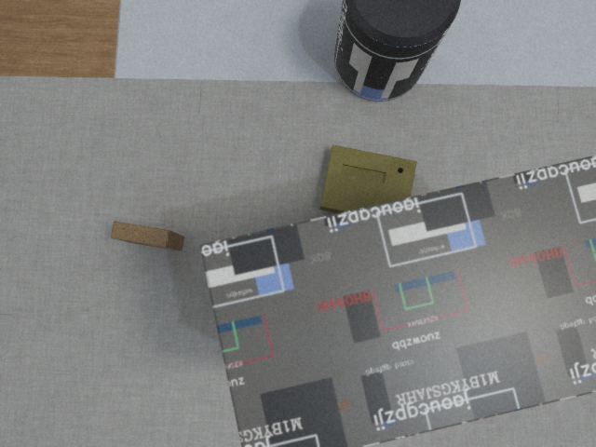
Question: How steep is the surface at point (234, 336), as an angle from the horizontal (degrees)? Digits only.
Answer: 0

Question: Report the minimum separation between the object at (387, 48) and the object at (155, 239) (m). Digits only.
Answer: 0.178

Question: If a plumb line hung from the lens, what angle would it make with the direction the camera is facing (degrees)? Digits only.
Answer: 6

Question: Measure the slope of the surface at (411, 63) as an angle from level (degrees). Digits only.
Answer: 90

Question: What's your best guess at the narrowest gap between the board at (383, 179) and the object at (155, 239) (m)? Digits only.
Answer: 0.110

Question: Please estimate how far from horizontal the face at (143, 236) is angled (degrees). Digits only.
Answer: 0

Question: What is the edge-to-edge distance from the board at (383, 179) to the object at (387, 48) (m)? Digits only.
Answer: 0.046

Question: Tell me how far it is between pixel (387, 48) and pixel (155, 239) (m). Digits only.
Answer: 0.203

